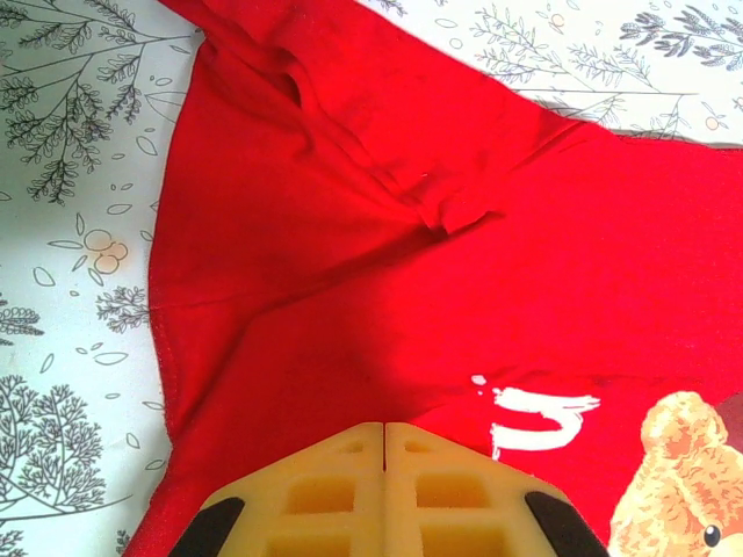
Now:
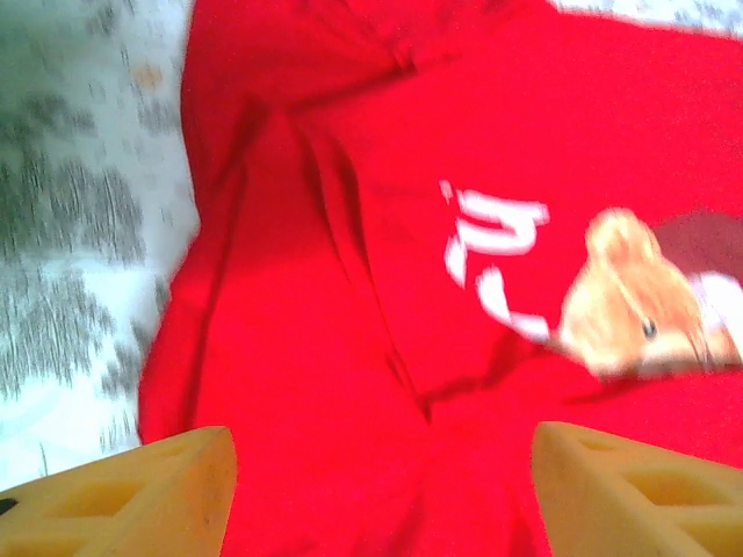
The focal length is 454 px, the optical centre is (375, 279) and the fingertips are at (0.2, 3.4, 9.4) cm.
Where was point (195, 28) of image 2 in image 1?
[168, 190]
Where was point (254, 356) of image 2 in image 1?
out of view
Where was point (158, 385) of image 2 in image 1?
out of view
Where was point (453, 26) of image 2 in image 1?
[493, 169]
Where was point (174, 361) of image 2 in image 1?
out of view
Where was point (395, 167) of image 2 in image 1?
[419, 359]
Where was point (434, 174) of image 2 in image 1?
[467, 362]
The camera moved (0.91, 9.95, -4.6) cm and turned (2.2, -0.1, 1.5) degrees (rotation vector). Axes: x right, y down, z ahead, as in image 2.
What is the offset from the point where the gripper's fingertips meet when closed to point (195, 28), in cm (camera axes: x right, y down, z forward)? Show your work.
In image 1: (168, 190)
Lens distortion: small
With the camera's turn undone = (168, 190) rotated by (-2.2, 0.1, -1.5) degrees = (168, 213)
Parallax in y = 213 - 28 = 185 px
Pixels from centre = 213 - 279 = -66 px
Depth = (focal length × move down - pixels from centre × move ahead) / parallax = (454 × 9.95 - (-66) × (-4.6)) / 185 = (4517.3 - 303.6) / 185 = 4213.7 / 185 = 22.8 cm
Right of the camera ≈ -9.2 cm
Down from the camera ≈ -12.8 cm
Offset = (right, down, depth) - fingertips = (-9.2, -12.8, 22.8) - (0.2, 3.4, 9.4) = (-9.4, -16.2, 13.4) cm
Would the fingertips close on that exact spot? no
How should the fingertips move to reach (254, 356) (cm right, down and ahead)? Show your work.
In image 1: out of view, so can't triangulate
Estimated depth ≈ 19.7 cm
Right of the camera = (x - centre x) × depth / focal length = (254 - 375) × 19.7 / 454 = -5.3 cm
Down from the camera = (y - centre y) × depth / focal length = (356 - 279) × 19.7 / 454 = 3.3 cm
Offset = (right, down, depth) - fingertips = (-5.3, 3.3, 19.7) - (0.2, 3.4, 9.4) = (-5.5, -0.1, 10.3) cm
Would the fingertips close on that exact spot? no
